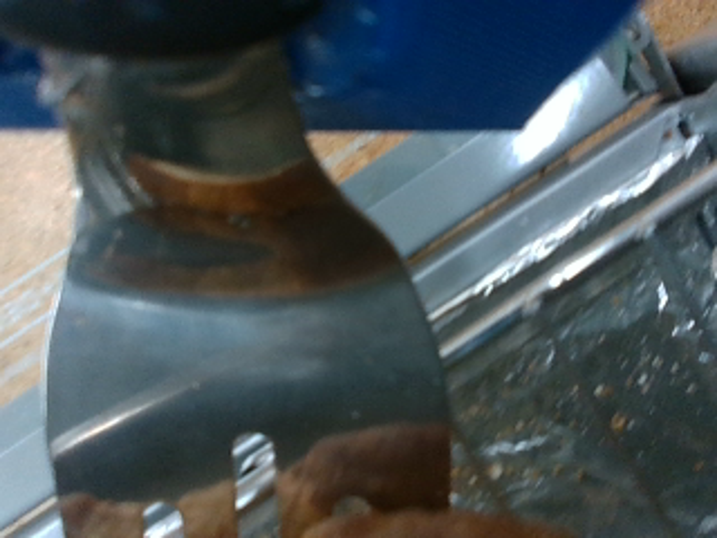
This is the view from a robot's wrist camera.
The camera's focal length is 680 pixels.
Of the surface at (476,370) and the surface at (16,218), the one nearer the lens is the surface at (476,370).
The camera's distance to the surface at (482,364) comes out to 6.2 in.
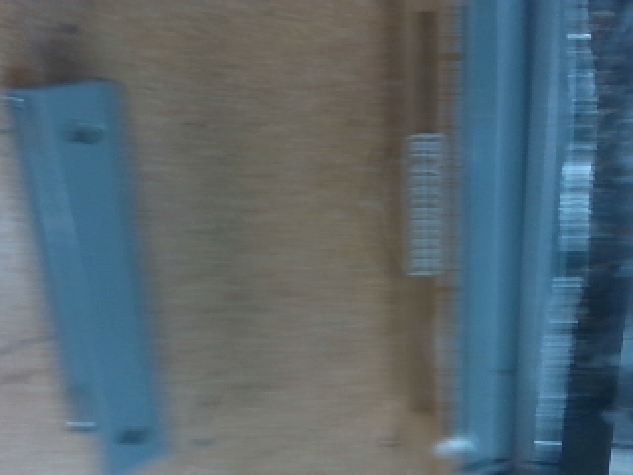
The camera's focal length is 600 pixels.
Of the surface at (408,359) and the grey-blue flat bar seen at (90,268), the one nearer the lens is the grey-blue flat bar seen at (90,268).
The camera's distance to the surface at (173,240) comes out to 10.3 in.
